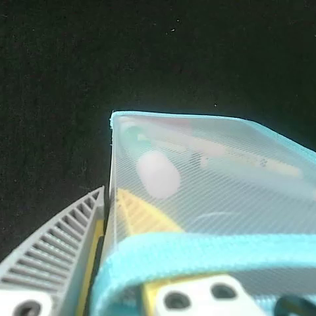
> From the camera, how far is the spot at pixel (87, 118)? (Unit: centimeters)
I'd estimate 33.6 cm.
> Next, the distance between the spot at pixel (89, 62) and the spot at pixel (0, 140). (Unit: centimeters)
They're about 13.4 cm apart.
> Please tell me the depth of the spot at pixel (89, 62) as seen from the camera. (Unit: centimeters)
That's 34.1 cm.
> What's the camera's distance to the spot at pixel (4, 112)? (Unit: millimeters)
329 mm.
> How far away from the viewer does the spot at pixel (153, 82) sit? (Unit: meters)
The spot at pixel (153, 82) sits about 0.343 m away.
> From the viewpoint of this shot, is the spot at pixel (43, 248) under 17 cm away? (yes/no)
Yes
